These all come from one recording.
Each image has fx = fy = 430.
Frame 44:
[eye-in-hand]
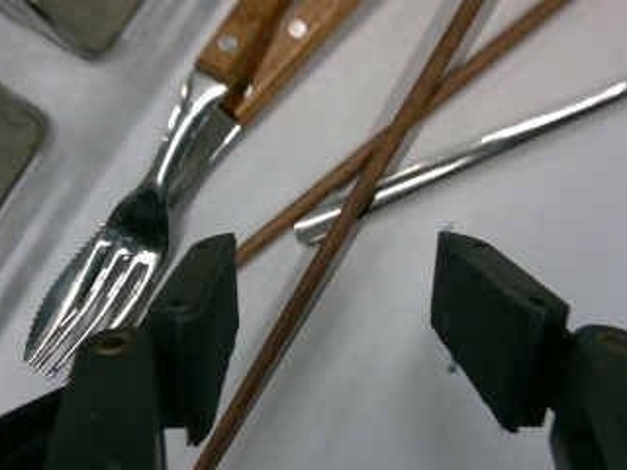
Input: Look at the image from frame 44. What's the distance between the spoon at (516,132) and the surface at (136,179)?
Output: 13.3 centimetres
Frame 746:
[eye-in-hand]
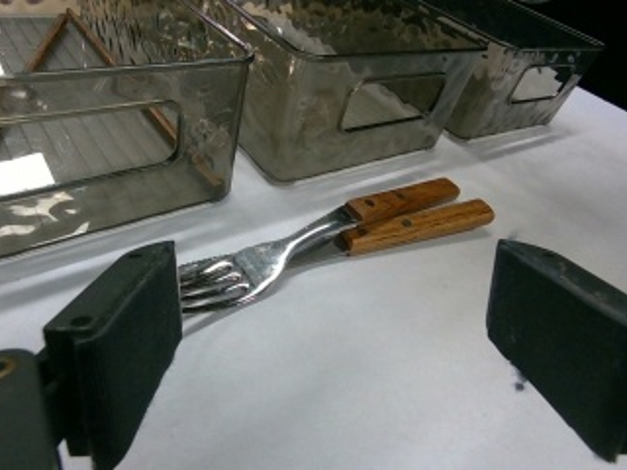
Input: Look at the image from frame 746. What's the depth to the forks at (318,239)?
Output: 20.3 centimetres
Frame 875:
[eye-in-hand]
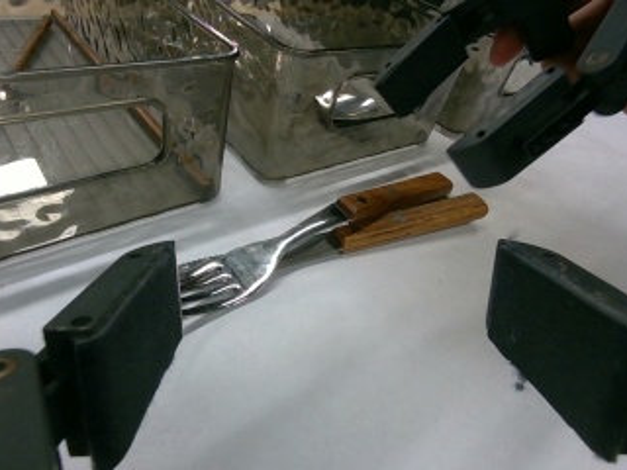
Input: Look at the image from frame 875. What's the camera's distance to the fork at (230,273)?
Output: 18.3 centimetres
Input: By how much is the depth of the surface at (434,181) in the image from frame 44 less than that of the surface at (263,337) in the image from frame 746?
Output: 2.6 centimetres
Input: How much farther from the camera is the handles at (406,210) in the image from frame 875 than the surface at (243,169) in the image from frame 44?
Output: 8.2 centimetres
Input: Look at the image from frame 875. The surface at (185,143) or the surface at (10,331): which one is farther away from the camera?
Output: the surface at (185,143)
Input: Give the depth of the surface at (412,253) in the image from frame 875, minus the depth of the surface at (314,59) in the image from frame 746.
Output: 3.2 centimetres
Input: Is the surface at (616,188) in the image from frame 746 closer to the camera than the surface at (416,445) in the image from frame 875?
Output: no
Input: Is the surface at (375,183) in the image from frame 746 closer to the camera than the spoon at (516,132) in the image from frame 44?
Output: no
